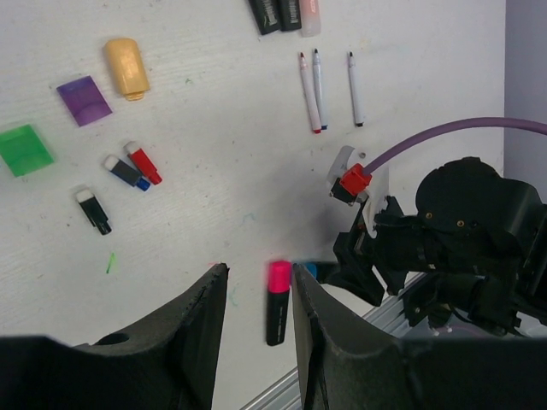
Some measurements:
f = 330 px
Depth to pixel (320,297), please.
Options: 231 millimetres | 151 millimetres | 98 millimetres
Answer: 98 millimetres
What distance is pixel (265,290) from the camera at?
Options: 392 millimetres | 651 millimetres | 236 millimetres
Answer: 392 millimetres
Can you see whether pixel (420,156) or pixel (258,260) is farther from the camera?
Options: pixel (420,156) | pixel (258,260)
Answer: pixel (420,156)
Report the depth difference of pixel (225,207) with respect to pixel (487,196).
Options: 185 millimetres | 262 millimetres | 131 millimetres
Answer: 131 millimetres
How far is pixel (232,324) from me, looking through this camera?
Options: 229 millimetres | 375 millimetres
Answer: 375 millimetres
Any idea how far pixel (232,324) is from pixel (487,196)?
Options: 104 millimetres | 63 millimetres | 284 millimetres | 172 millimetres
Answer: 284 millimetres
Quick check: how far is pixel (225,207) from pixel (258,260)?
Options: 135 millimetres | 76 millimetres
Answer: 76 millimetres
